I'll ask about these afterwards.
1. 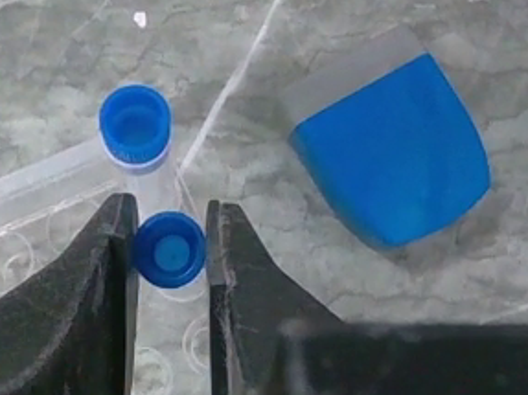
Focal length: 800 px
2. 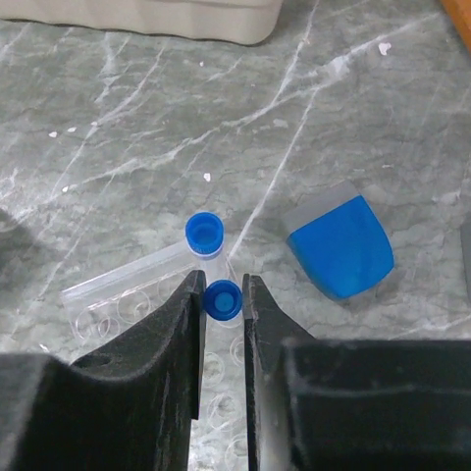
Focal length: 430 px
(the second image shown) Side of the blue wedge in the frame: right.
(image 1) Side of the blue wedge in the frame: right.
